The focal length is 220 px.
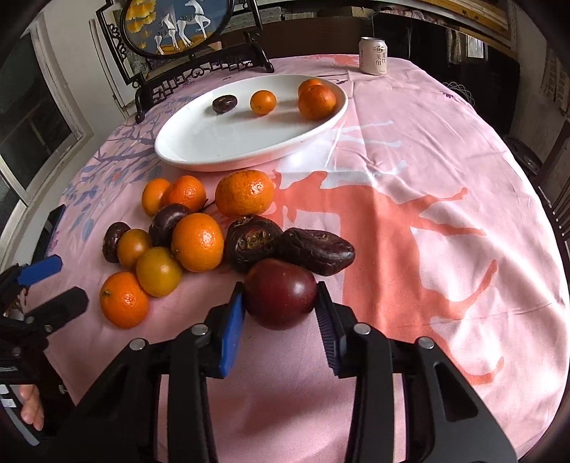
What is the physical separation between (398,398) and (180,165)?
24.7cm

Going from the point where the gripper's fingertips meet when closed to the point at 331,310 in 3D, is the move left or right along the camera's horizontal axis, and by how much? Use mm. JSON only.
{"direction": "right", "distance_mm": 20}

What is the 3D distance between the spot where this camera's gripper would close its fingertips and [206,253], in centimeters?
5.5

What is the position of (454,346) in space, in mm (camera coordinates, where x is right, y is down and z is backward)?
(104, 69, -88)

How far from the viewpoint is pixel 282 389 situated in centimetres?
9.9

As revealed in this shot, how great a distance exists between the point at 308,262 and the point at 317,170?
11.0 centimetres

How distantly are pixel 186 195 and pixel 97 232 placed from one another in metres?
0.165

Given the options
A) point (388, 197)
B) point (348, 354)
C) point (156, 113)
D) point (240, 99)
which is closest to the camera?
point (348, 354)

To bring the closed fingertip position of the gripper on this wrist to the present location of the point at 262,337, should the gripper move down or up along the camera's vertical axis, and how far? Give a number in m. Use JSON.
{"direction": "down", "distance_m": 0.027}

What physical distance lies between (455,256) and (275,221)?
0.463ft

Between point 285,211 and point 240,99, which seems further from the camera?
point 240,99

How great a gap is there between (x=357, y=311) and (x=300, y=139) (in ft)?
0.465

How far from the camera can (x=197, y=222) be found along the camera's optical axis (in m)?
0.137

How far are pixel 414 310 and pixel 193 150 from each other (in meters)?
0.279

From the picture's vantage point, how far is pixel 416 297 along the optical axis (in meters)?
0.114

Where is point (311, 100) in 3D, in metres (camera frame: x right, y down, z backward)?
(0.033, -0.149, -0.214)

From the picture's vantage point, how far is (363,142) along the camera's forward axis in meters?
0.208

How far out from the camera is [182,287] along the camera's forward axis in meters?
0.149

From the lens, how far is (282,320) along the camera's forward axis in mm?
102

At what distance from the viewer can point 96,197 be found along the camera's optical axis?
261 millimetres

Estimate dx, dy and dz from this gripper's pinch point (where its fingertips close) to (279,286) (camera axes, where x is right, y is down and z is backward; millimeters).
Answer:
(-2, -11, 27)

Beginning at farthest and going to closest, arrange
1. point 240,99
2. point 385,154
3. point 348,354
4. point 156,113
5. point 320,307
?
1. point 156,113
2. point 240,99
3. point 385,154
4. point 320,307
5. point 348,354

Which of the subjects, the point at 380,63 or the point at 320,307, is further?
the point at 380,63

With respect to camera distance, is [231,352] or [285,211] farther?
[285,211]

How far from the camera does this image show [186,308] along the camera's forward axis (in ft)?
0.457

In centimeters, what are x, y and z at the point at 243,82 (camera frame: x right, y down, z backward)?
(-6.8, -26.2, -31.4)

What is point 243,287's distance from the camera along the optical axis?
113 mm
